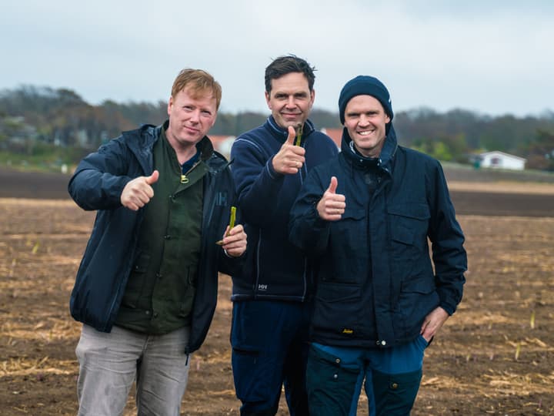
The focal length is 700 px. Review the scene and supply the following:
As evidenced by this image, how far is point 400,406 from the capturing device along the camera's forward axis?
323 centimetres

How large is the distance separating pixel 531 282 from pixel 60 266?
6876mm

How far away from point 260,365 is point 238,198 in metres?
0.89

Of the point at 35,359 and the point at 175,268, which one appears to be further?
the point at 35,359

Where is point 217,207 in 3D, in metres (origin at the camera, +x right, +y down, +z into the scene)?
(-0.28, 0.00, 3.28)

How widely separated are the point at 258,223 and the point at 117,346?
93 cm

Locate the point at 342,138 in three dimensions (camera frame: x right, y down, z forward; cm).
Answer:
(31, -33, 334)

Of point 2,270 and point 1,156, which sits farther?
point 1,156

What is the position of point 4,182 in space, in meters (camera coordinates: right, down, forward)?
(-12.54, -1.15, 31.97)

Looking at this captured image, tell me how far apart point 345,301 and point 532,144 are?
68.4m

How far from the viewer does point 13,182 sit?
106ft

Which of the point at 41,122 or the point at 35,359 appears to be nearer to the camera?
the point at 35,359

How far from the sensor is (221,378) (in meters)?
5.70

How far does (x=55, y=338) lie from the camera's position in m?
6.52

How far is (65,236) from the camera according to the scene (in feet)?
45.3

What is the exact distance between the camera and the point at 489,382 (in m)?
5.76

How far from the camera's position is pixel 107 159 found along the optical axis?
10.3 ft

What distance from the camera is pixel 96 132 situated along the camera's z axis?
24578mm

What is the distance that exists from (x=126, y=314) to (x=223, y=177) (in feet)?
2.58

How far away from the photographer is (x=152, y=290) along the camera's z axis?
313 cm

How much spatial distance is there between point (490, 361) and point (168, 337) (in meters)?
4.02

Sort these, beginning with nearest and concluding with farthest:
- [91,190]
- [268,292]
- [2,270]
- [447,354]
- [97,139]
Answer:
1. [91,190]
2. [268,292]
3. [447,354]
4. [2,270]
5. [97,139]

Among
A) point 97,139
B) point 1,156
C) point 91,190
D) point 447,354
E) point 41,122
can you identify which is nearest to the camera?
point 91,190
